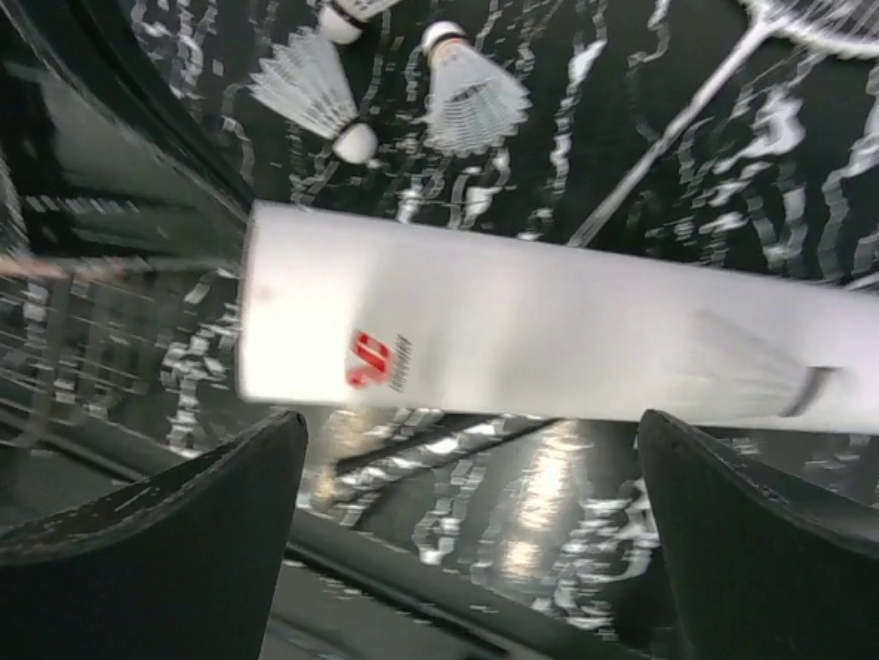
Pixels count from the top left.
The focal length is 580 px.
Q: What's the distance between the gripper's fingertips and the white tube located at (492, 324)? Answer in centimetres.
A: The white tube located at (492, 324) is 5.3 centimetres away.
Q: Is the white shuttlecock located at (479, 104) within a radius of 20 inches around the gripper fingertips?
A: yep
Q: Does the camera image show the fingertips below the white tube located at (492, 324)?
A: Yep.
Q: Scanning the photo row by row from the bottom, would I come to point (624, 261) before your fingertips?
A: Nope.
